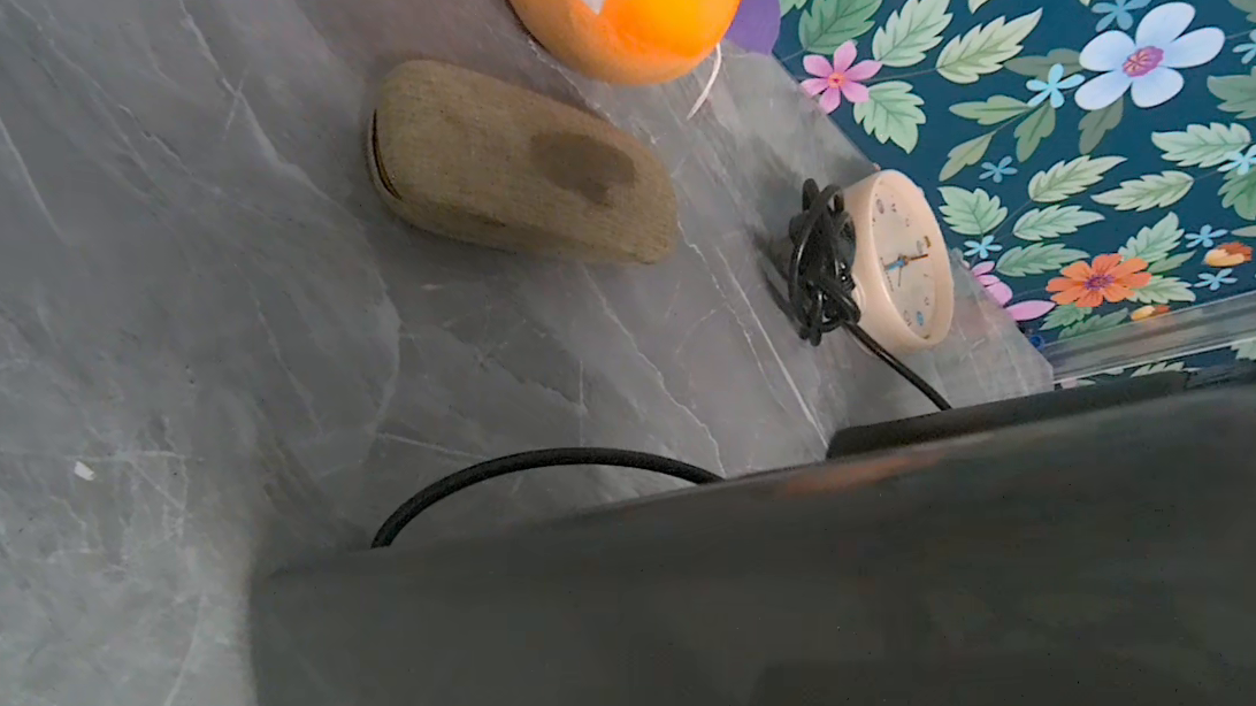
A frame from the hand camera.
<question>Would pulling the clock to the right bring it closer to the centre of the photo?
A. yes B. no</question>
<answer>B.</answer>
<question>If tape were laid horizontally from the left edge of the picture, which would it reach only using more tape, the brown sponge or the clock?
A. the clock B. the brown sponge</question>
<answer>A.</answer>
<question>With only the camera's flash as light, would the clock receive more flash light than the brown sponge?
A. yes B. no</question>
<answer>B.</answer>
